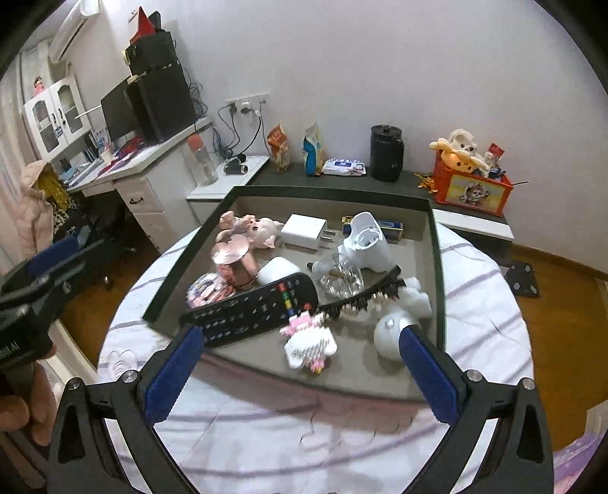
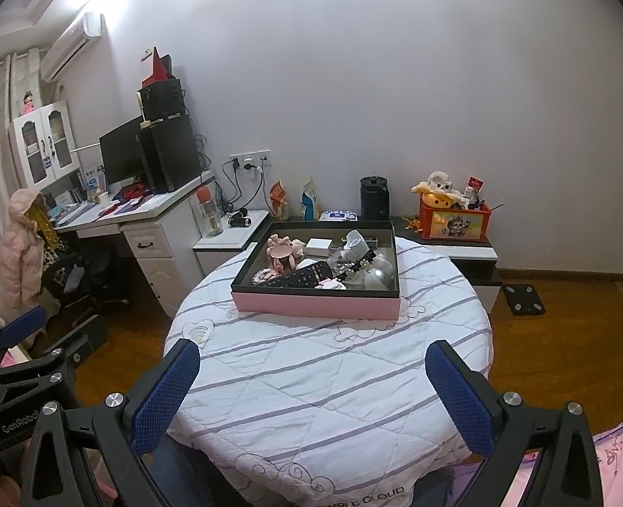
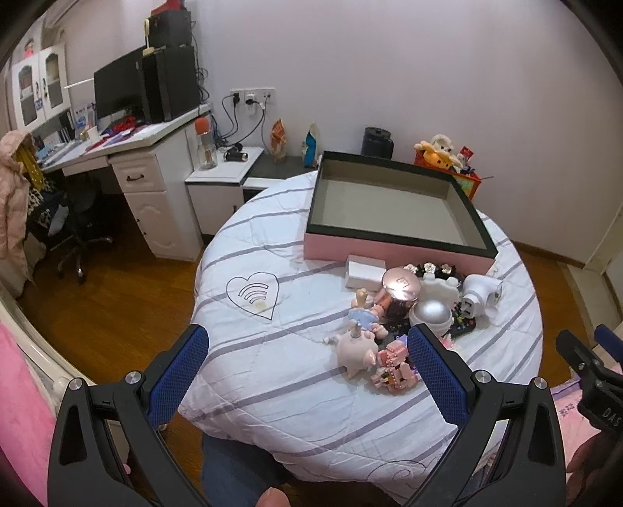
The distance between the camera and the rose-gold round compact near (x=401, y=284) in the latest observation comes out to 24 centimetres.
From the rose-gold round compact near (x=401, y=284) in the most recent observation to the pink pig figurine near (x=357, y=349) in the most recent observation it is 9 centimetres.
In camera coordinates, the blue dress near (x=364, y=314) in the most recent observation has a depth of 23 centimetres.
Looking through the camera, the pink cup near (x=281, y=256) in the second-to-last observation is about 51 centimetres away.
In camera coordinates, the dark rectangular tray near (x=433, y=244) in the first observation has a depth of 22 centimetres.
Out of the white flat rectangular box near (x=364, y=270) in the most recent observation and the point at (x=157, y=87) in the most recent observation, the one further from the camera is the point at (x=157, y=87) in the most recent observation.
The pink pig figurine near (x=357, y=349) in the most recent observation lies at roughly 20 centimetres from the camera.
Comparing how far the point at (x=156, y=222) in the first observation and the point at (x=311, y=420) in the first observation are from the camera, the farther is the point at (x=156, y=222) in the first observation.
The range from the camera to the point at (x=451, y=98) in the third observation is 86 centimetres.
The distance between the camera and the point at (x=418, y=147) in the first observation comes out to 87 centimetres.
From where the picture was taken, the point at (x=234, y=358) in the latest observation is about 22 centimetres away.
